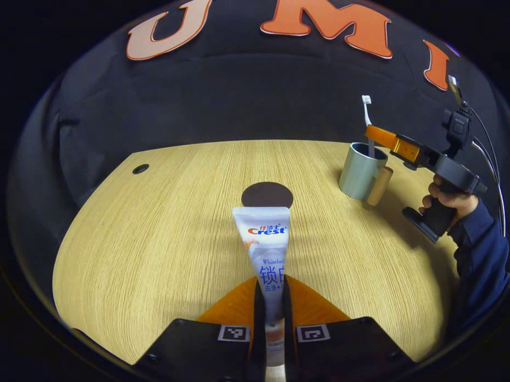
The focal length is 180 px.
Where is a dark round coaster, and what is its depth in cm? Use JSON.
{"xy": [267, 195], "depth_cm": 35.6}
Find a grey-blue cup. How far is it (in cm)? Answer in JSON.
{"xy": [362, 170], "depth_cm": 30.7}
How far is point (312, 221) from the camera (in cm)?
30.7
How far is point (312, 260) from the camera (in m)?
0.246
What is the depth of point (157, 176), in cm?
39.8
